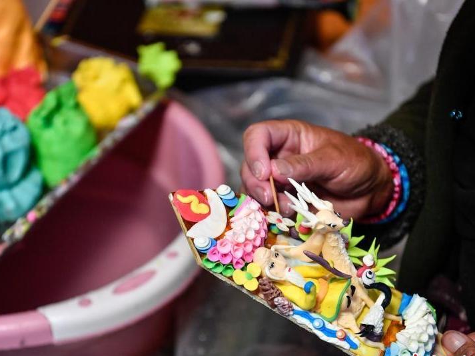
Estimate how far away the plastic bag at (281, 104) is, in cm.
110.0
